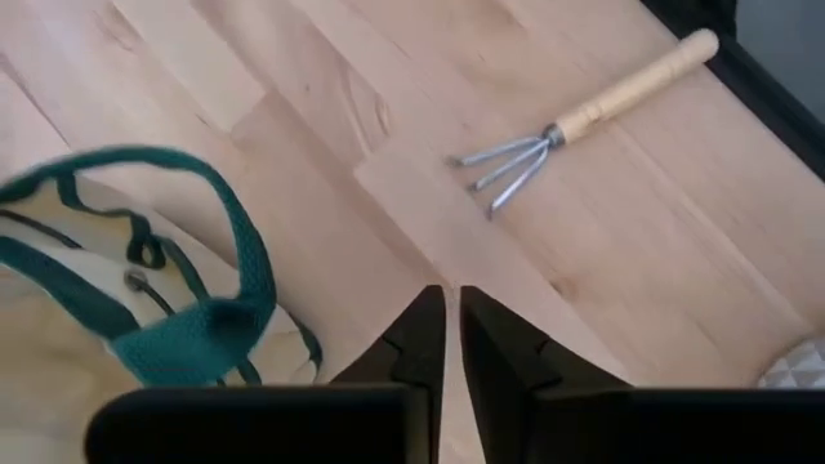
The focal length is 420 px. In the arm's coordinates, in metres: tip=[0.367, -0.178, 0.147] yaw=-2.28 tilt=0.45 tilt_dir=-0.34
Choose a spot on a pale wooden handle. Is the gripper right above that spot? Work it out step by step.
Pale wooden handle: pixel (698, 49)
Going straight down, the gripper lands at: (476, 284)
Error right in the picture: about 0.126 m
Error up in the picture: about 0.132 m
Picture right, in the arm's axes = (cos(yaw), sin(yaw)) = (cos(-2.28), sin(-2.28)) = (-0.651, -0.759)
Picture up, in the arm's axes = (-sin(yaw), cos(yaw)) = (0.759, -0.651)
Move = error right * picture right + error up * picture up = 0.126 * (-0.651, -0.759) + 0.132 * (0.759, -0.651) = (0.018, -0.182) m
New position = tip + move = (0.367, -0.178) + (0.018, -0.182) = (0.385, -0.360) m
Distance to move = sqrt(0.018^2 + (-0.182)^2) = 0.183 m
Lined up (within 0.02 m)? 0.183 >= 0.02, so no
